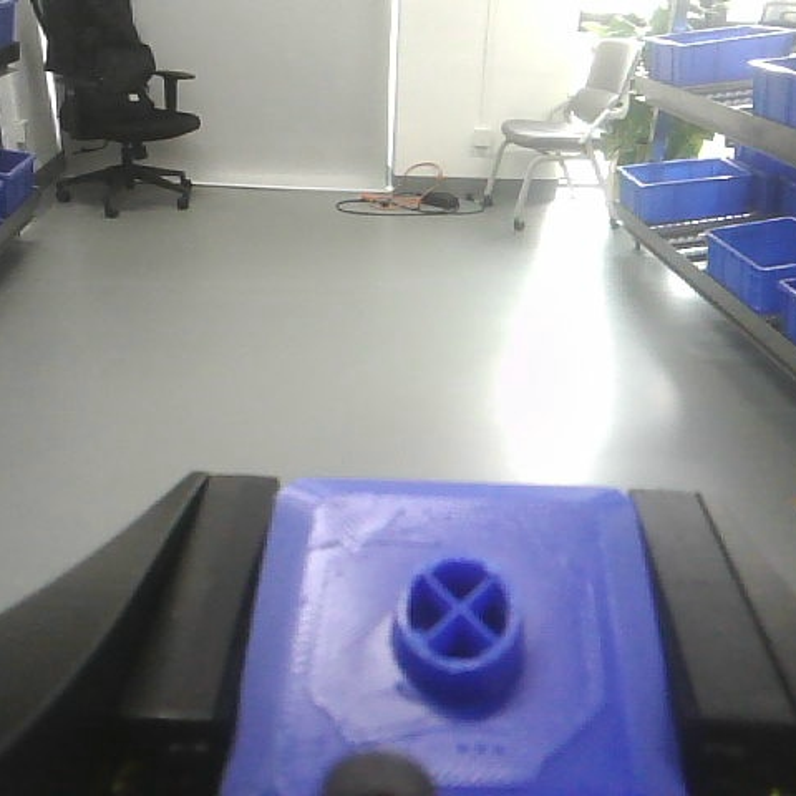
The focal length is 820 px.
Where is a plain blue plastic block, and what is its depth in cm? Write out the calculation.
Location: (465, 629)
Endpoints: (249, 637), (659, 637)
Span in the image = 659 − 249 = 410 px
Real span ≈ 4.2 cm
Distance = focal length × real span / span in the image = 820 × 4.2 / 410 = 8.4 cm
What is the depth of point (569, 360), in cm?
253.6
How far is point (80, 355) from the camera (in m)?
2.401
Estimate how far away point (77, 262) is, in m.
3.066
